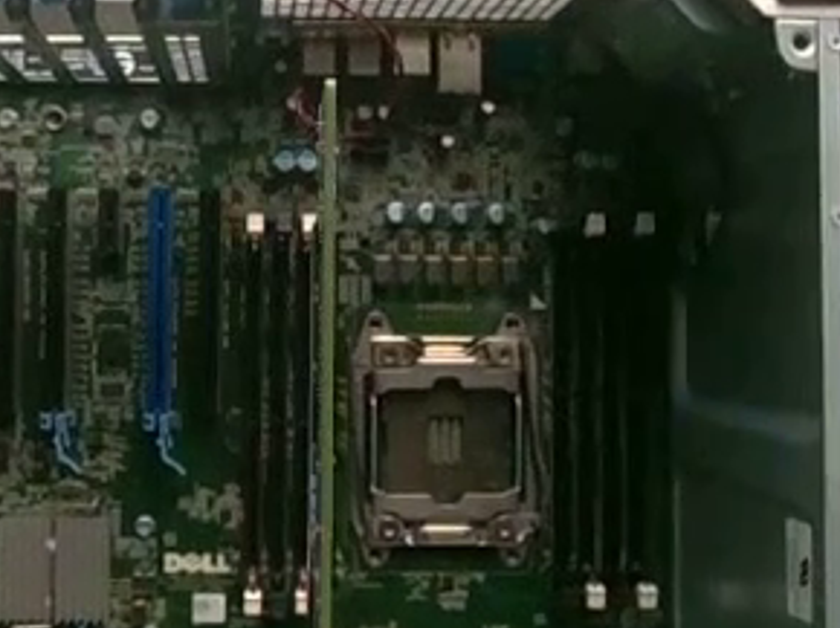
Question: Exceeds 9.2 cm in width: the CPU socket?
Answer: No.

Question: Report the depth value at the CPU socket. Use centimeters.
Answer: 46.5 cm from the camera.

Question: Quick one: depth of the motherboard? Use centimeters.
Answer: I'd say 46.7 cm.

